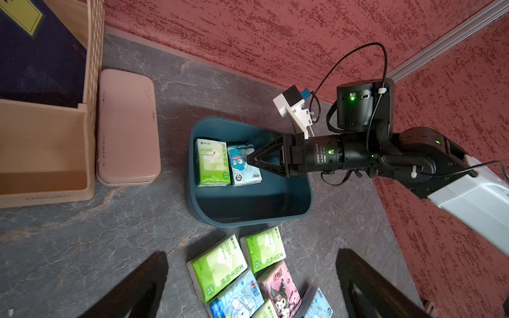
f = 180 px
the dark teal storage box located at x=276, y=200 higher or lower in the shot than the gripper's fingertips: higher
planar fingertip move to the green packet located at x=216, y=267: 2 inches to the left / 6 inches down
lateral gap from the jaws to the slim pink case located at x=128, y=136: 7 inches to the left
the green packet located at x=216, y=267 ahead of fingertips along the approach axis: 4 inches
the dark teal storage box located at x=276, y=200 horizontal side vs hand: right
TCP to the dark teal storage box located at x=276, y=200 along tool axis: 10 inches
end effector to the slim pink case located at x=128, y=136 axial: 7 inches
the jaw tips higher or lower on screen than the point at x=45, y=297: higher
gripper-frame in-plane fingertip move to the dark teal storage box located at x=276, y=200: 2 inches to the right / 6 inches down
